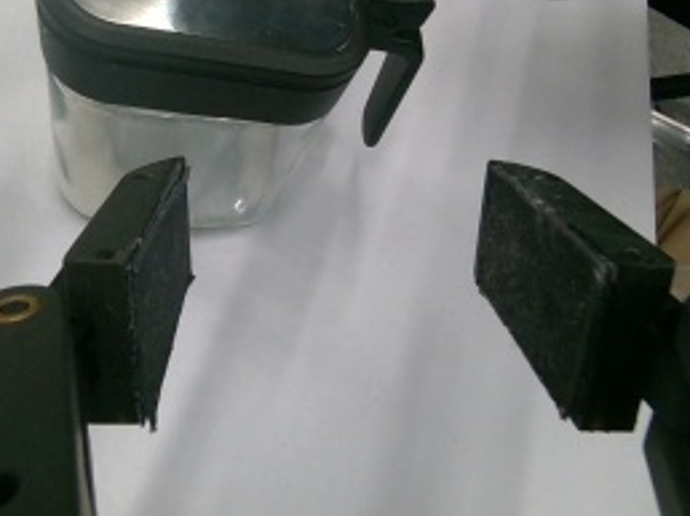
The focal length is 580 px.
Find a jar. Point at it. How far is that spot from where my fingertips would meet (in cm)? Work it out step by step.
Where the fingertips would meet: at (330, 205), depth: about 11.2 cm
Jar: at (196, 22), depth: about 12.0 cm
Forward = object depth - fingertip depth = 12.0 - 11.2 = 0.8 cm
Right of the fingertips: about -2.7 cm
Down from the fingertips: about -3.8 cm
Distance = sqrt(forward^2 + right^2 + down^2) = sqrt(0.8^2 + (-2.7)^2 + (-3.8)^2) = 4.7 cm
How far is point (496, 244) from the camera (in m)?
0.096
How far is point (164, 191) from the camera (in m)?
0.090
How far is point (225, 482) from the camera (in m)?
0.162
